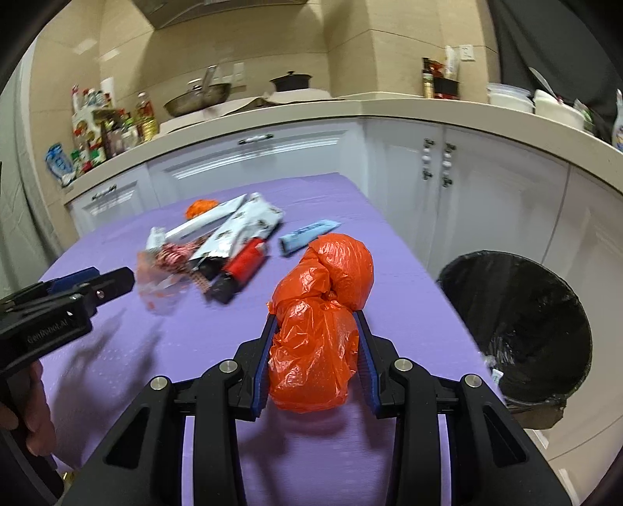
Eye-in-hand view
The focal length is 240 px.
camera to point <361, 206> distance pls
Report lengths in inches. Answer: 12.6
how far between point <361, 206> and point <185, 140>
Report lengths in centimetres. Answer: 65.4
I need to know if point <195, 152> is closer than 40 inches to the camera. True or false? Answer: True
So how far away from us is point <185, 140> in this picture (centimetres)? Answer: 62.0
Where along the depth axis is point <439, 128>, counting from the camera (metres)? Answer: 0.483
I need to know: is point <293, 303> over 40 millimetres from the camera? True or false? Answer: True
